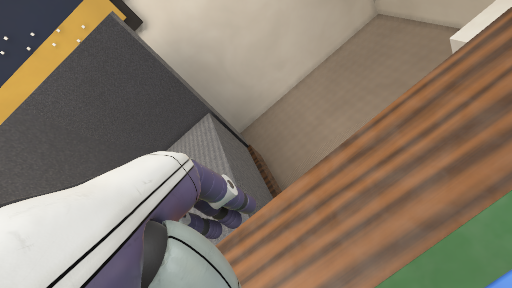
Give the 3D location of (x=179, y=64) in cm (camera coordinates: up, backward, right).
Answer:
(56.4, -191.3, -54.3)

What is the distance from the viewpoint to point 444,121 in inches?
19.63

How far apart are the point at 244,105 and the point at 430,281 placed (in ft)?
6.444

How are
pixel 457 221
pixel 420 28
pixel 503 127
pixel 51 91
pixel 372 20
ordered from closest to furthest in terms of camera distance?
pixel 457 221, pixel 503 127, pixel 51 91, pixel 420 28, pixel 372 20

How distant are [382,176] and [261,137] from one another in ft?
5.390

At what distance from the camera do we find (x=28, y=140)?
1.429 meters

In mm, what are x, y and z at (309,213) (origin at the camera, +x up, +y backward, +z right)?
(-143, -556, 110)

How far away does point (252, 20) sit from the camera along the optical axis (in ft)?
6.264

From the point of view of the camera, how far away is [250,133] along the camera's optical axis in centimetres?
226.2

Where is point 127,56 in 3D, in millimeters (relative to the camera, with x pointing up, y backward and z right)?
(443, -1366, -651)

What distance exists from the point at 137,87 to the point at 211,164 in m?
0.609

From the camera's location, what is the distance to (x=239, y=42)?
77.18 inches

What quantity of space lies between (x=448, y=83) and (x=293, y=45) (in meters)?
1.687

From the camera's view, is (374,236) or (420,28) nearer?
(374,236)

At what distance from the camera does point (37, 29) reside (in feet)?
5.016

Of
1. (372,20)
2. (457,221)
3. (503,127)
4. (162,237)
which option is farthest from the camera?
(372,20)

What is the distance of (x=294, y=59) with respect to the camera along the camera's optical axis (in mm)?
2159

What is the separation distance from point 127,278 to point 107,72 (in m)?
1.554

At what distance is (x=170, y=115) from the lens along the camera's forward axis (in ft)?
5.230

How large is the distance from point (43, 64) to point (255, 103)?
142.8 cm

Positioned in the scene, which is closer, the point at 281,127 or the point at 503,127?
the point at 503,127

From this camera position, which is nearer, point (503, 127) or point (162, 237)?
point (162, 237)

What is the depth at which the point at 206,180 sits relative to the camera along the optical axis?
142mm
